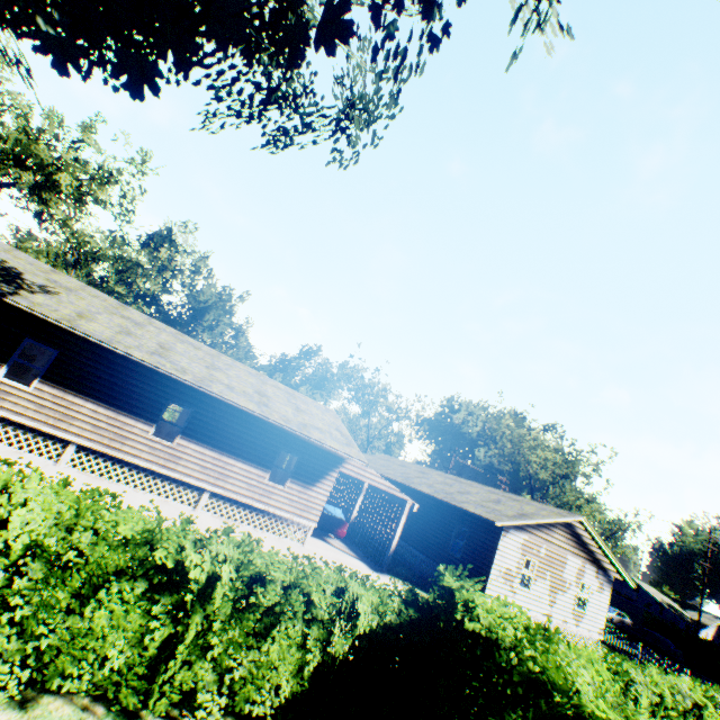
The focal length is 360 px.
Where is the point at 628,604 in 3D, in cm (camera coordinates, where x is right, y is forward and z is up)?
(3421, 4591, -3120)

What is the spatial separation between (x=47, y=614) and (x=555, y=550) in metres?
22.5

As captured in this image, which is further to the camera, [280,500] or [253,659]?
[280,500]

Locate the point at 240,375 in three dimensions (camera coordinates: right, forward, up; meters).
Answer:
(-6.05, 18.17, -0.77)

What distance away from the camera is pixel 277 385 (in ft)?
67.6

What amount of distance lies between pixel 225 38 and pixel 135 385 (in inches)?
475

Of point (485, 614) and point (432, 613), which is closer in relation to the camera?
point (485, 614)

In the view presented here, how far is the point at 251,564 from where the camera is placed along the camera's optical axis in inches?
212

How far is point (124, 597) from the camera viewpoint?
473 centimetres

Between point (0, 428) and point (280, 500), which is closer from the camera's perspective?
point (0, 428)

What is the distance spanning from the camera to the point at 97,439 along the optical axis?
1318cm

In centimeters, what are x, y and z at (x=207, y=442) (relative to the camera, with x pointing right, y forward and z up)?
(-628, 1482, -340)

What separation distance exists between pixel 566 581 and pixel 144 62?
2682cm

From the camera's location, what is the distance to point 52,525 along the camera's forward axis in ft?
14.7

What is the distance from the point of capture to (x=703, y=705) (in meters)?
10.6

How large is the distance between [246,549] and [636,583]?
6022 cm

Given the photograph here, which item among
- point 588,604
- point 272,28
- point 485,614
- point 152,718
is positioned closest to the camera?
point 152,718

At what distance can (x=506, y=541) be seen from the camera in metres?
18.3

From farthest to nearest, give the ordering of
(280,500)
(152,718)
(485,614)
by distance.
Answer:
(280,500), (485,614), (152,718)

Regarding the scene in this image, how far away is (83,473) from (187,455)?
3.38 meters

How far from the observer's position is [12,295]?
11695 millimetres

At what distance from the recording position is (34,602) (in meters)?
4.32

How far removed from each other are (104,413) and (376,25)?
566 inches
